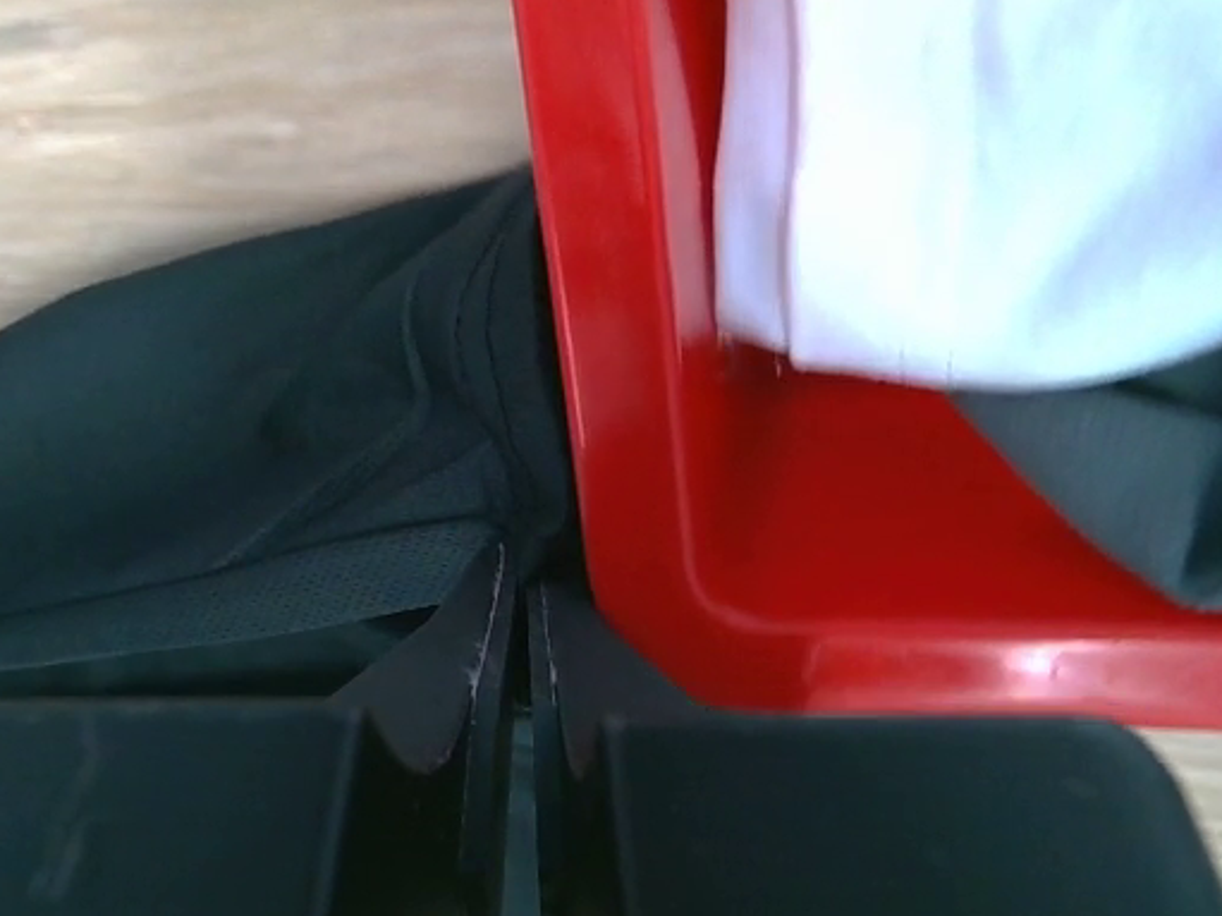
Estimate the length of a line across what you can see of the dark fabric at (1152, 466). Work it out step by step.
True size ≈ 2.6 cm
Opposite edges: (1132, 380), (1185, 604)
Size in pixels = √((1185 - 1132)² + (604 - 380)²) = 230 px
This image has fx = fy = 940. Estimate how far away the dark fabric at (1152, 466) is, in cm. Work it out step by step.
Distance = focal length · true size / size in pixels = 940 · 2.6 / 230 = 10.6 cm
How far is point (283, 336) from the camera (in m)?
0.194
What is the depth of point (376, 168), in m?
0.183
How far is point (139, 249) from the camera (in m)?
0.203
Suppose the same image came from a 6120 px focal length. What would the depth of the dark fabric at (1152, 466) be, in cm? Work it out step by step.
Distance = focal length · true size / size in pixels = 6120 · 2.6 / 230 = 69.2 cm
